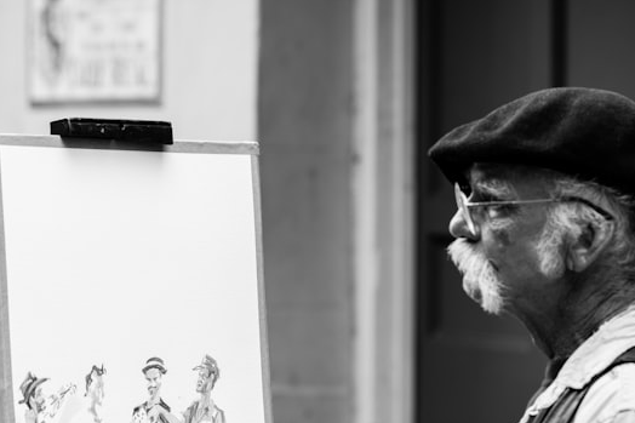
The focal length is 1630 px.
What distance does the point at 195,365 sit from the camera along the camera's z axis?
2.75m

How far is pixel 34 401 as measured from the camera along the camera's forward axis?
100 inches

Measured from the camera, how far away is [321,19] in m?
5.11

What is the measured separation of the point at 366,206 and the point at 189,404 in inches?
97.7

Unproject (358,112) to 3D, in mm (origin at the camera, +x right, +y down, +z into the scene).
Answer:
(128, -314, 5171)

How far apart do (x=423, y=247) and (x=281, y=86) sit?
26.7 inches

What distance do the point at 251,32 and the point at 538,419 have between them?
2.86 metres

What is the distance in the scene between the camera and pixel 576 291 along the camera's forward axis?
2.36m

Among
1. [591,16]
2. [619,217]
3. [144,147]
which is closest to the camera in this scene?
[619,217]

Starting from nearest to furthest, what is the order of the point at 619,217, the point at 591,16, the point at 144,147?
the point at 619,217 → the point at 144,147 → the point at 591,16

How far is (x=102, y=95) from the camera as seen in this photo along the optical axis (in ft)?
17.8

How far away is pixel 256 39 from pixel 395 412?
49.6 inches

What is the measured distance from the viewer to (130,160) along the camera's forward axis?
274 centimetres

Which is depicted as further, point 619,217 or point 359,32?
point 359,32

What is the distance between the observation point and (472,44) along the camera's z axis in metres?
5.06

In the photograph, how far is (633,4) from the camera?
4.71 meters

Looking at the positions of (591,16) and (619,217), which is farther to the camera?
(591,16)

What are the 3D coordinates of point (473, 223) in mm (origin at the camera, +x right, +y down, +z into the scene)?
(227, 18, 2401)

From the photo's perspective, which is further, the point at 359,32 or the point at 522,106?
the point at 359,32

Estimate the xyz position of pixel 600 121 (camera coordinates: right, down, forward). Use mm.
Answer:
(387, -123, 2268)

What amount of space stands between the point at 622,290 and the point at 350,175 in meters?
2.86

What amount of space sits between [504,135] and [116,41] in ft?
10.7

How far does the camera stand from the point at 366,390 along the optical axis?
5.18 m
